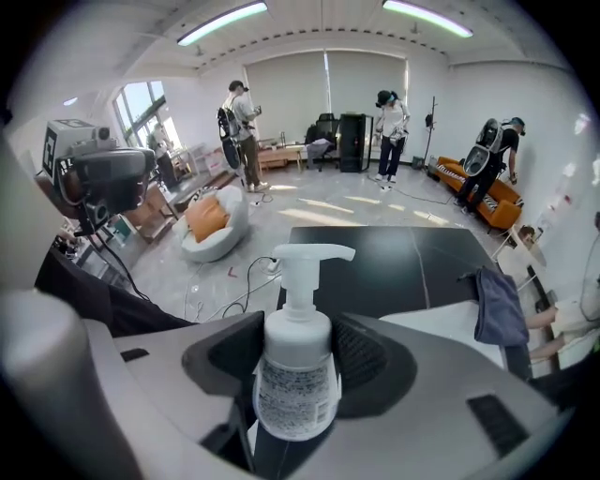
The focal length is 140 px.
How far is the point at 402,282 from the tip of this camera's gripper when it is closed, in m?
0.184

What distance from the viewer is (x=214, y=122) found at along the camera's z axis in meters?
2.285

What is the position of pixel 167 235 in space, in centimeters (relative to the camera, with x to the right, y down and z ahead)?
(-199.0, -9.1, 168.1)

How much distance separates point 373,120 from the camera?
2.051 meters

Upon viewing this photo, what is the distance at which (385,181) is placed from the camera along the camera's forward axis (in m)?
2.115

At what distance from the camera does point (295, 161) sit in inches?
119.00

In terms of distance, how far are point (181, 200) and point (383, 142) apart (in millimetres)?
3469

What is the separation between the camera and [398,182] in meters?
2.103

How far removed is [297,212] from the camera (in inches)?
66.83

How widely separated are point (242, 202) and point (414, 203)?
7.204 ft

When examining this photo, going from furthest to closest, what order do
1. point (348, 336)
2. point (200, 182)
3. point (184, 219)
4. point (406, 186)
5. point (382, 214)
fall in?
point (200, 182)
point (406, 186)
point (382, 214)
point (184, 219)
point (348, 336)

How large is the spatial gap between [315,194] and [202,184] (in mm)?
2147

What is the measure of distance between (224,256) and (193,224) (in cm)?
42.5

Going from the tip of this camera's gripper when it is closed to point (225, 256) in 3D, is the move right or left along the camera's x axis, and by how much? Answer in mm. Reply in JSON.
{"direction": "left", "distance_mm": 715}

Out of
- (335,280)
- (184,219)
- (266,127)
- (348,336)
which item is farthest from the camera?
(266,127)

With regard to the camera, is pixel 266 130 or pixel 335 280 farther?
pixel 266 130

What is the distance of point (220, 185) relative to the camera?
2525 millimetres

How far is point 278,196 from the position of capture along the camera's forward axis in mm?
2042

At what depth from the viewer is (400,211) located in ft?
5.040

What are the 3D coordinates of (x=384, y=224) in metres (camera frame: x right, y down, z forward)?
(0.927, -0.188, 1.397)

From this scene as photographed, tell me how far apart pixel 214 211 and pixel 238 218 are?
26.5 cm

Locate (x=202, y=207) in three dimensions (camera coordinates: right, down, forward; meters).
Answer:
(-0.953, -0.339, 1.227)

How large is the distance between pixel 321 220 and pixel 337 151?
198.7cm

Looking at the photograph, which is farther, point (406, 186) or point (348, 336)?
point (406, 186)

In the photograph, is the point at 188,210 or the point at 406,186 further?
the point at 406,186

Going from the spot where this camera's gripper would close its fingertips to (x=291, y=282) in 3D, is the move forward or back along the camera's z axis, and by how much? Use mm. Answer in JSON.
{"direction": "back", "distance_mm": 31}

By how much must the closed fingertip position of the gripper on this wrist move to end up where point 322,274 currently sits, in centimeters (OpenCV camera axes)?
(4.4, -0.2, 11.1)
